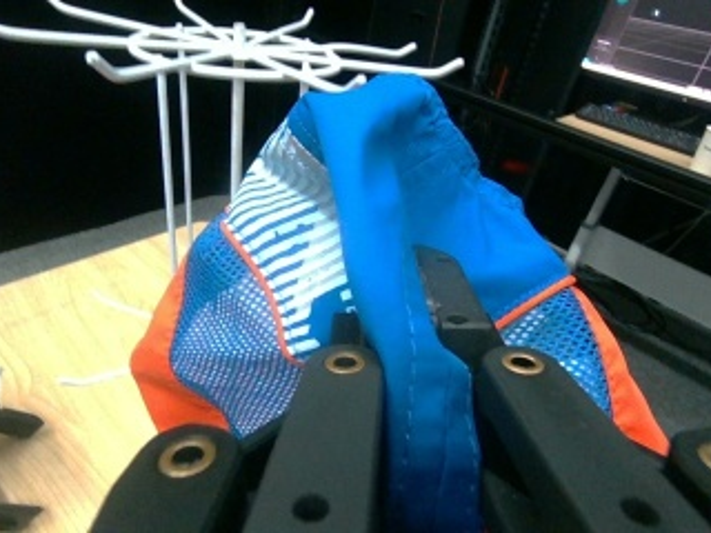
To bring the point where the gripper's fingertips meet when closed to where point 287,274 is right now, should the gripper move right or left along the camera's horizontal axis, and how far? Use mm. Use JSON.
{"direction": "left", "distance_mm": 25}

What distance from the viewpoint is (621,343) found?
1.754m

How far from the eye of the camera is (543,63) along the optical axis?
1.973m

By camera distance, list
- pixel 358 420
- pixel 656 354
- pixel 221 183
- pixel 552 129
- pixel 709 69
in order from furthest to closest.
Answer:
pixel 221 183 > pixel 656 354 > pixel 709 69 > pixel 552 129 > pixel 358 420

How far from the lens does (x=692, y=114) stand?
1.344 metres

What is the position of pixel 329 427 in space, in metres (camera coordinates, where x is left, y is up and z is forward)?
(0.003, -0.020, 0.060)

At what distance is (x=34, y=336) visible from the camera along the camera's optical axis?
57.5 centimetres

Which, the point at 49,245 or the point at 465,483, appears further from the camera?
the point at 49,245

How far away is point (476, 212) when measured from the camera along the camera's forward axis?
0.451ft

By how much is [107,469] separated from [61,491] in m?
0.040

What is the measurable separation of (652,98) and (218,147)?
1.476 m

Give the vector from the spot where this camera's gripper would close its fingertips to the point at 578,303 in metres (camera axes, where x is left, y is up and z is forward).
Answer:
(-0.046, -0.003, 0.006)

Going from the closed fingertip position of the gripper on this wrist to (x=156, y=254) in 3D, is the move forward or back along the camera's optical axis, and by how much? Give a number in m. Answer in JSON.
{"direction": "forward", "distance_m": 0.634}

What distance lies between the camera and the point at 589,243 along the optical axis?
1.631m

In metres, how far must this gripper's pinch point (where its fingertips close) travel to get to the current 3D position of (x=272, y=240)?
0.034

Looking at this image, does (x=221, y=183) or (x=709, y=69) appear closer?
(x=709, y=69)

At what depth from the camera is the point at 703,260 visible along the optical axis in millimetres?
1690

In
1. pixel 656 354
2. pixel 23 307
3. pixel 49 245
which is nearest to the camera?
pixel 23 307

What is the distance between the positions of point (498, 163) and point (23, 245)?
187.8 cm

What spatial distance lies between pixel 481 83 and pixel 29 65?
1.630 metres

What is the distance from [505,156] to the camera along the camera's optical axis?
85.44 inches

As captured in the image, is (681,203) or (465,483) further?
(681,203)

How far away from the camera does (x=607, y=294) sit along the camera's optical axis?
1998 mm

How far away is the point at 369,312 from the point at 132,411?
0.514 meters

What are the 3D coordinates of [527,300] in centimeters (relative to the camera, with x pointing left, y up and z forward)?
(-4.3, -0.9, 12.1)

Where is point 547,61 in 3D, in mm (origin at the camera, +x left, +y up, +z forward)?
(-784, 839, 1959)

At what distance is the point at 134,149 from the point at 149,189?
6.52 inches
